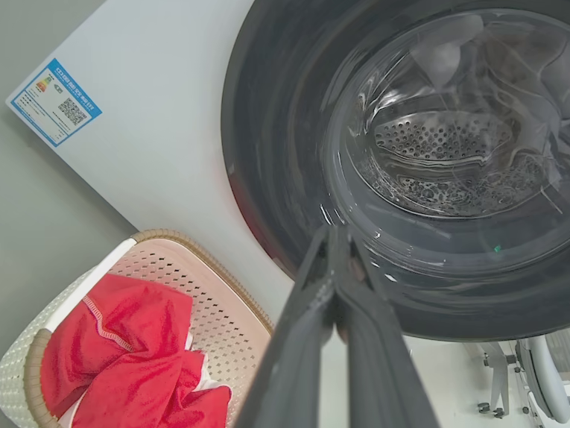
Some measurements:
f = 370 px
Query: the depth at pixel [30, 347], in m?
Result: Depth: 0.343 m.
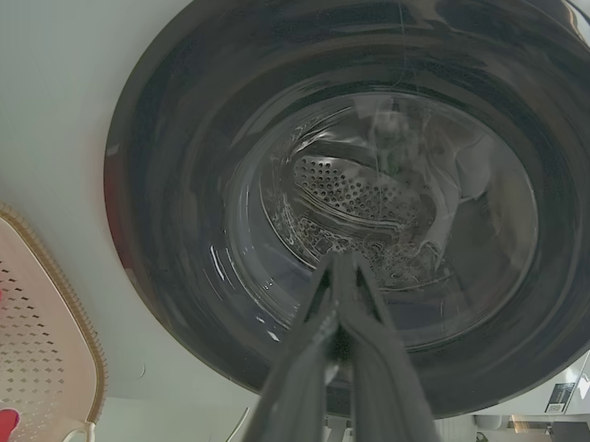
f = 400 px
Query: the depth at the basket seen at [38, 322], in m?
Result: Depth: 0.439 m.
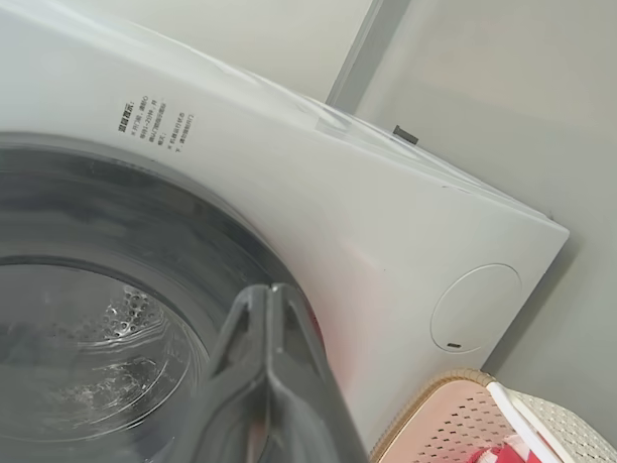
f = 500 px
Query: the depth at pixel [155, 14], in m?
Result: Depth: 0.904 m.
